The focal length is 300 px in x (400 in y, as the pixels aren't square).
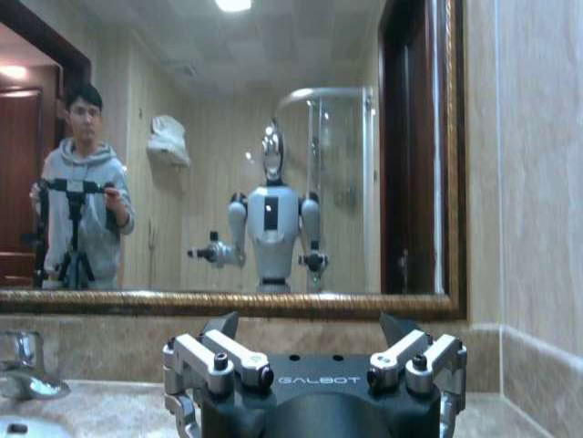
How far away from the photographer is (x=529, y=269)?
2.018 feet

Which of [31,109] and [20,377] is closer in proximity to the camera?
[20,377]

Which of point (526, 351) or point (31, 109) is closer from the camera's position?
point (526, 351)

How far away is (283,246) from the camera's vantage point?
1360mm

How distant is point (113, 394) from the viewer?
71.5cm

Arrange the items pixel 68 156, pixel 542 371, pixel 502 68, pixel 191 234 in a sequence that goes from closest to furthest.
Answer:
pixel 542 371 < pixel 502 68 < pixel 68 156 < pixel 191 234

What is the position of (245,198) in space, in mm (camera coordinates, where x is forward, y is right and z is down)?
(1400, -230, -96)

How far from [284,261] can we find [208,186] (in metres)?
1.339

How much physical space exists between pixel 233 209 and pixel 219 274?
3.231 ft

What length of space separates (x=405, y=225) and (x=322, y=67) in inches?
51.46

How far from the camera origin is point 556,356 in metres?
0.540

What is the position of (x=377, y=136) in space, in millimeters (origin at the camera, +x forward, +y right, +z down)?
(1588, 448, -359)

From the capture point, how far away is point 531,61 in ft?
2.074

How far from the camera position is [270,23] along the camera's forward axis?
77.05 inches

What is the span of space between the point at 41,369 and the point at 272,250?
2.731 feet

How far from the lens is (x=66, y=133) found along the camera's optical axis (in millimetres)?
1681

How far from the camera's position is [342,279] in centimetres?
229.4

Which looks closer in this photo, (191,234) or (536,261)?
(536,261)

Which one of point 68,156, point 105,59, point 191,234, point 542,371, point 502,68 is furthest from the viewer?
point 191,234

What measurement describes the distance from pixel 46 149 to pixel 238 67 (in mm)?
1303

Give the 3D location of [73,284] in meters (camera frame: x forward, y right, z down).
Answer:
(1.428, -1.072, 0.213)

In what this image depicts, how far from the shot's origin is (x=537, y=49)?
61.6 cm

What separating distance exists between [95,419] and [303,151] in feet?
6.574
